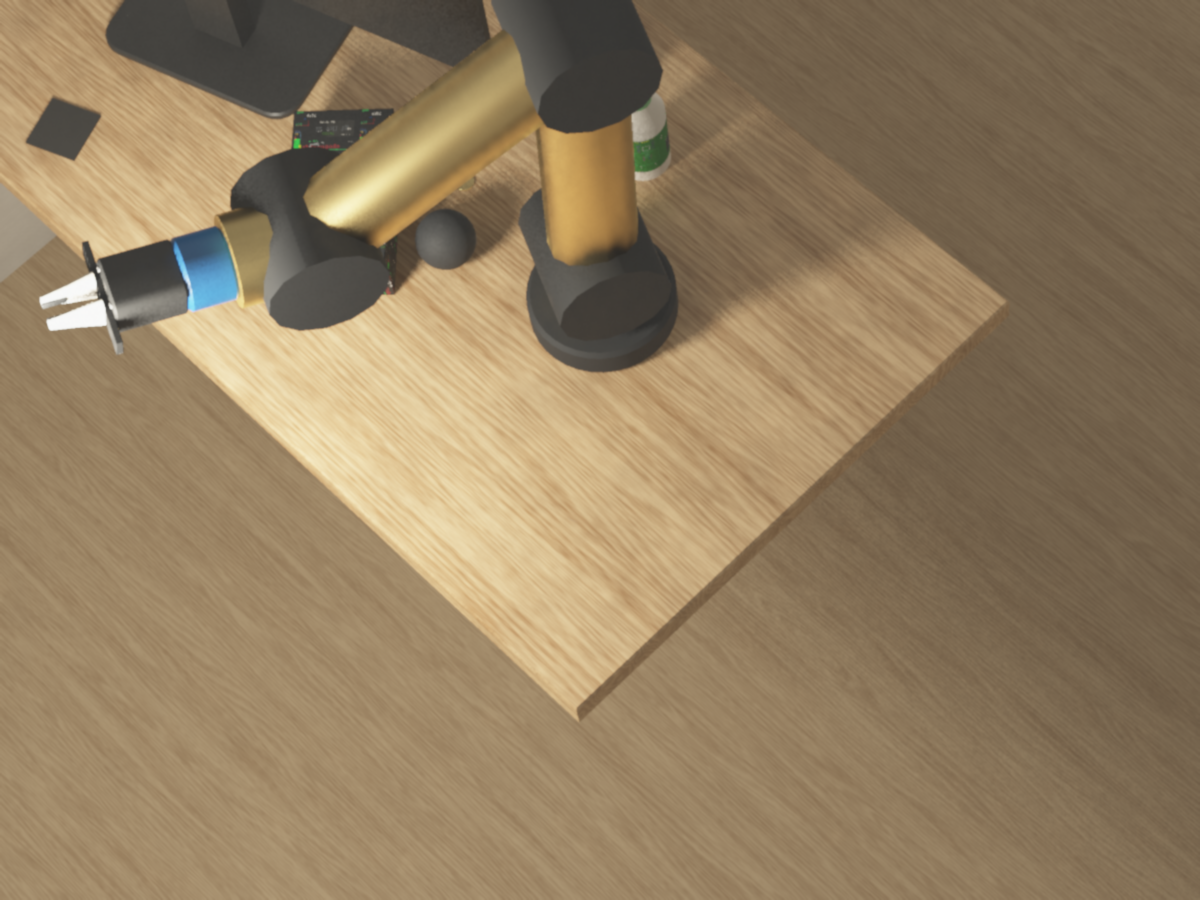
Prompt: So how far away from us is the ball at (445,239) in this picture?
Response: 9.3 ft.

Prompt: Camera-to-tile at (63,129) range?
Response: 9.8 ft.

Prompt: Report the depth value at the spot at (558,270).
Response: 8.9 ft.

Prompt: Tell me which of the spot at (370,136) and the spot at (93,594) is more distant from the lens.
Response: The spot at (93,594).

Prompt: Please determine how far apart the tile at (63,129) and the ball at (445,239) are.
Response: 1.4 ft.

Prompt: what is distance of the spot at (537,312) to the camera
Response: 9.3 ft.

